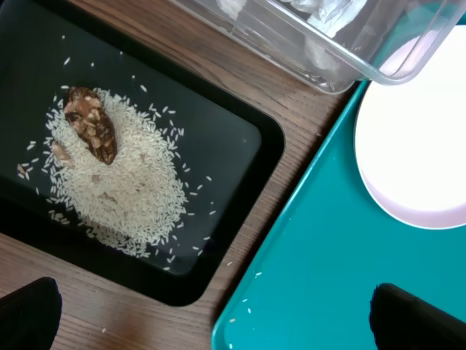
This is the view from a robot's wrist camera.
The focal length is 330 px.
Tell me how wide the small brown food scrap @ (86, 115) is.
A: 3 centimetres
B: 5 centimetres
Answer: A
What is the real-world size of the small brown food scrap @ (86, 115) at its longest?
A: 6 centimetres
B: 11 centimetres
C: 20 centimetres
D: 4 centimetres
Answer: A
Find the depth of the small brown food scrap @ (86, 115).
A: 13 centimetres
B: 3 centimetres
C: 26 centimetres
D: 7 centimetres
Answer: C
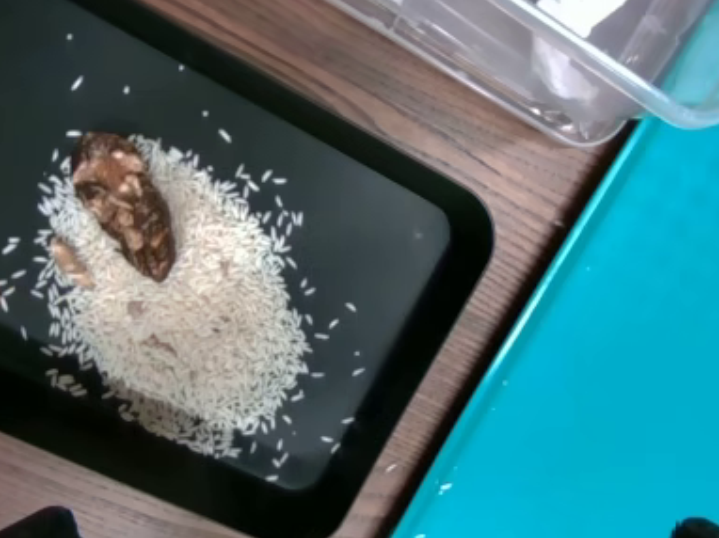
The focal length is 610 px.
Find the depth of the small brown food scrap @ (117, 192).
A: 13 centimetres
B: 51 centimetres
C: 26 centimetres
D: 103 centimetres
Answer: C
